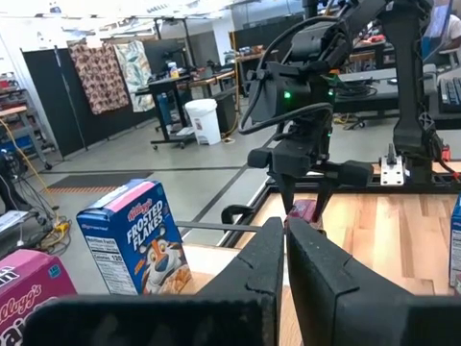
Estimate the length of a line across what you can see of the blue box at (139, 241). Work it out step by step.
Real span ≈ 8.1 cm
Endpoints: (94, 258), (177, 228)
Span in the image = √((177 - 94)² + (258 - 228)²) = 88 px
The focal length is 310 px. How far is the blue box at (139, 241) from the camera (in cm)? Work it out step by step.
Distance from the camera = focal length × real span / span in the image = 310 × 8.1 / 88 = 28.5 cm
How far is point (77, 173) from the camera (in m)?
4.209
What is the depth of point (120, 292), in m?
0.289
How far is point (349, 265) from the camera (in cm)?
6.9
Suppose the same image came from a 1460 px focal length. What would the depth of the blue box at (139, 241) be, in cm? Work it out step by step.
Distance from the camera = focal length × real span / span in the image = 1460 × 8.1 / 88 = 134.4 cm
